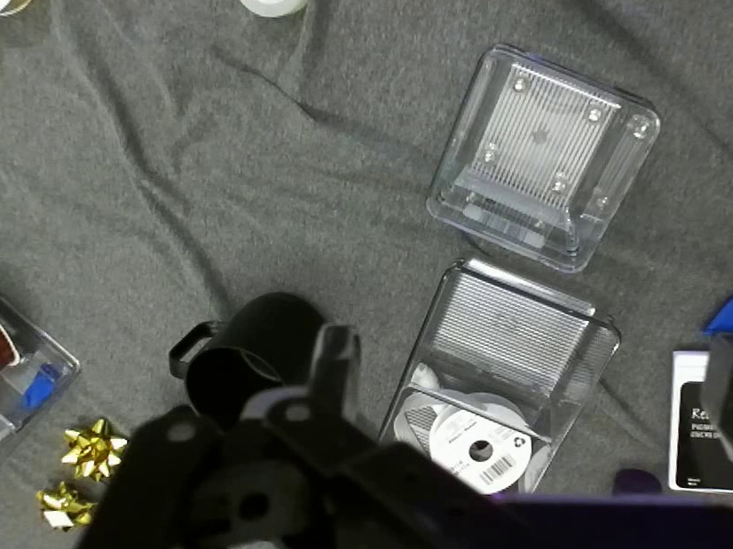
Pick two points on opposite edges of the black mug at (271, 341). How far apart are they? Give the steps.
Actual size ≈ 12.0 cm
Opposite edges: (186, 392), (319, 313)
Apparent size = √((319 − 186)² + (392 − 313)²) = 155 px
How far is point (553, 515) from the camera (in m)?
0.091
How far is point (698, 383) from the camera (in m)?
0.494
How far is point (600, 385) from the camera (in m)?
0.524
